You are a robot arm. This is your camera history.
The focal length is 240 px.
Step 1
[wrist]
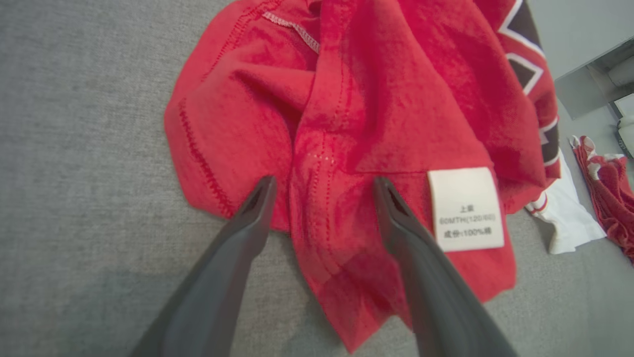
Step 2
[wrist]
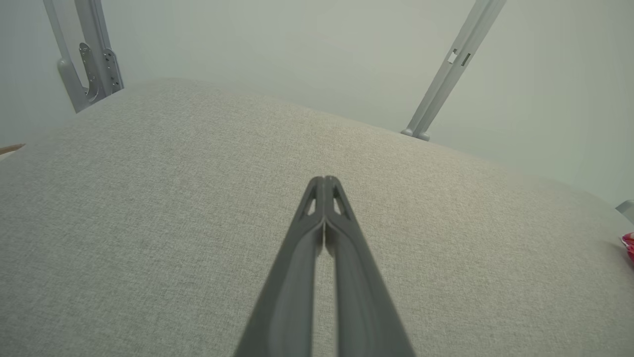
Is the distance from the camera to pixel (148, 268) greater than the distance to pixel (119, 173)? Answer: no
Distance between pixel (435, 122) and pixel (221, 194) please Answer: approx. 72.3 cm
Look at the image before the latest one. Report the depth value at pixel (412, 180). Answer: approx. 10.6 cm
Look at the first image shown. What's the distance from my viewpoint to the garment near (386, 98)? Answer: approx. 10.7 cm
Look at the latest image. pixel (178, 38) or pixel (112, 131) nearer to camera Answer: pixel (112, 131)
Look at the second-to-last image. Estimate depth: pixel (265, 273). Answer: approx. 10.2 cm
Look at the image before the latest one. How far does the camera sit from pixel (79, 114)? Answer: approx. 9.0 cm
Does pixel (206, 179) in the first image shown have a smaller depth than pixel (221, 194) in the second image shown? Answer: yes
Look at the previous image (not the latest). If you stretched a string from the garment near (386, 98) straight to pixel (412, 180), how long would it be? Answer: approx. 3.7 cm
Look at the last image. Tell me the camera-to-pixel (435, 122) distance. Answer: approx. 76.6 cm
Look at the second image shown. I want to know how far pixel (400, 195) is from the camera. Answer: approx. 31.4 cm
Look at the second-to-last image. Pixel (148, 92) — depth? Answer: approx. 10.4 cm
